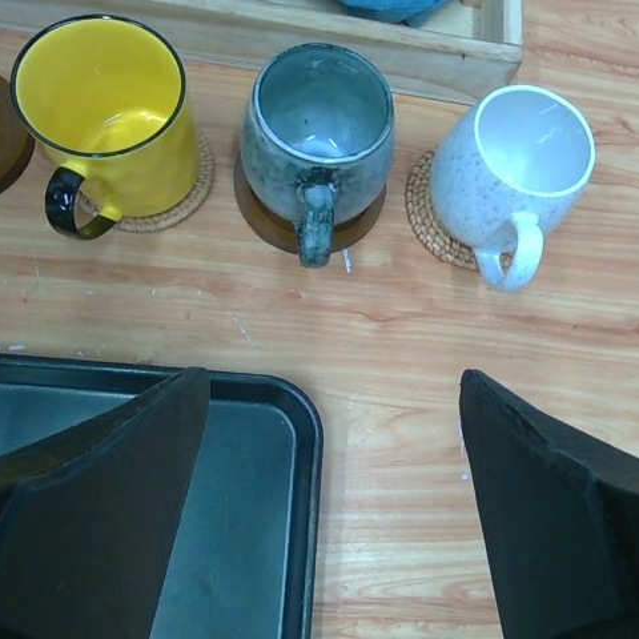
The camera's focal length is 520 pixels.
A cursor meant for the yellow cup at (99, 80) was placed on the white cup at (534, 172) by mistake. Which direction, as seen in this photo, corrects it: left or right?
left
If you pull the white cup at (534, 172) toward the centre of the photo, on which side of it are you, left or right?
left
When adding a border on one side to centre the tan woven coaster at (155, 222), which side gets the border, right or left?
left
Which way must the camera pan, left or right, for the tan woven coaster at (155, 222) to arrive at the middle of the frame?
left
